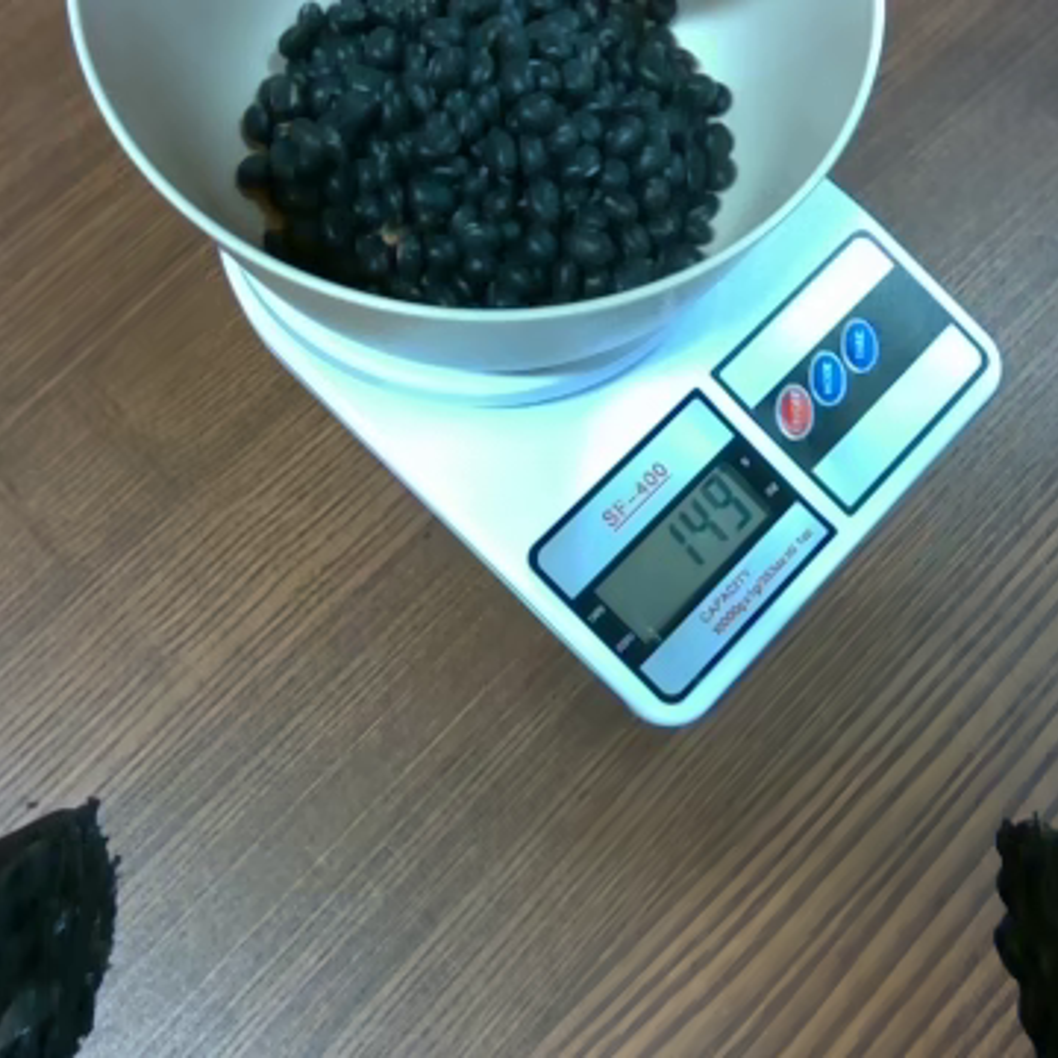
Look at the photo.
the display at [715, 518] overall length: 5 cm
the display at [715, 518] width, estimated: 2 cm
